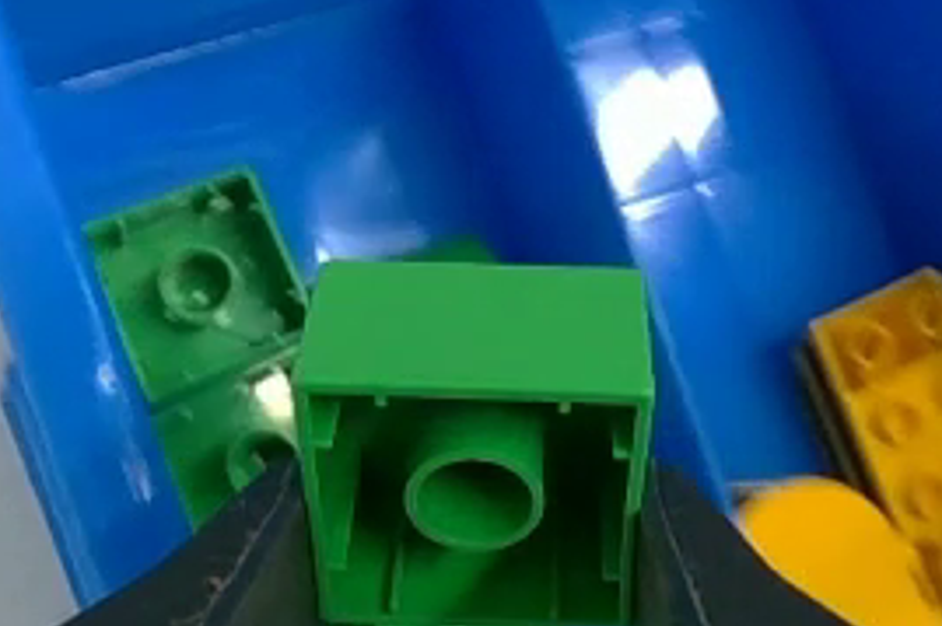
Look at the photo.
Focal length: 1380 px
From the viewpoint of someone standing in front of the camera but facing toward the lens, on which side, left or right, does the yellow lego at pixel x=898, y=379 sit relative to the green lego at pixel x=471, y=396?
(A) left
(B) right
A
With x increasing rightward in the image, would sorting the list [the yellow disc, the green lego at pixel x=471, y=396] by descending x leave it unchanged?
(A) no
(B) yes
B
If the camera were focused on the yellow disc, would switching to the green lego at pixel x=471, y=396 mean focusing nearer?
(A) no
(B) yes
B
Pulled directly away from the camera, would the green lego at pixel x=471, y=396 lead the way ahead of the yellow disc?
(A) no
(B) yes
A
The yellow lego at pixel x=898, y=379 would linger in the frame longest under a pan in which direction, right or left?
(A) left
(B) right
B
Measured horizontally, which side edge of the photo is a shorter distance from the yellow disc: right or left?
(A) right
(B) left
A
